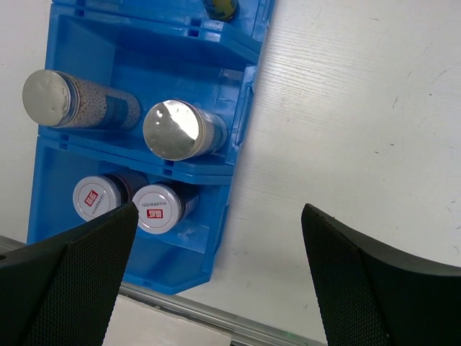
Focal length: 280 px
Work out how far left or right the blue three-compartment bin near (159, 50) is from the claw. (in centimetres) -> left 9.3
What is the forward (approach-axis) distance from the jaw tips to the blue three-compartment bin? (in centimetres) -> 29.3
